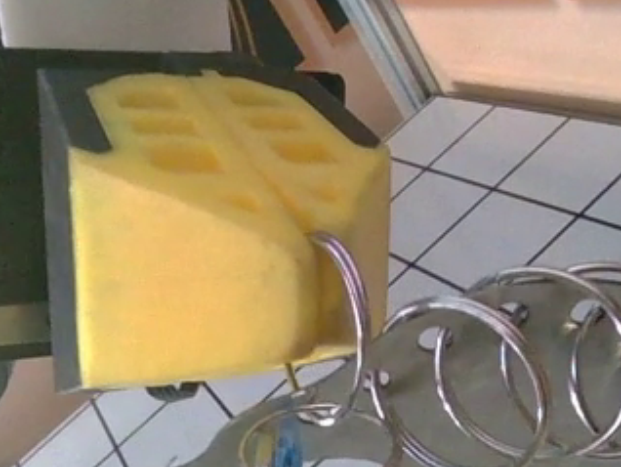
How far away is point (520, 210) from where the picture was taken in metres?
0.65

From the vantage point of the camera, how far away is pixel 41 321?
0.16 meters

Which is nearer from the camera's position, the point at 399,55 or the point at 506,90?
the point at 506,90

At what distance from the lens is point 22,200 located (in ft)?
0.50

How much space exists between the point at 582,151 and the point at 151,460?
0.45 m

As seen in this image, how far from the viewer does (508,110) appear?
30.54 inches

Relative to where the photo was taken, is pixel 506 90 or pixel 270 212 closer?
pixel 270 212

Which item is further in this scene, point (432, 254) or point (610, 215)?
point (432, 254)

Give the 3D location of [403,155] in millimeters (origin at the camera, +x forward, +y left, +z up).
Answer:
(822, -96, 80)

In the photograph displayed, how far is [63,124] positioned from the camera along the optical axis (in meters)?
0.12

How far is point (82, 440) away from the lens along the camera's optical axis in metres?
0.73

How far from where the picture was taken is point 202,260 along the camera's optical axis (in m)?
0.10

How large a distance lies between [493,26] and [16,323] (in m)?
0.68

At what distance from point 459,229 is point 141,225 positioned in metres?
0.59

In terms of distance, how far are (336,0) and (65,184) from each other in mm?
805

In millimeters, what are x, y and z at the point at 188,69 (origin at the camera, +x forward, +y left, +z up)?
(161, 25, 34)

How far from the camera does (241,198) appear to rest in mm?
103
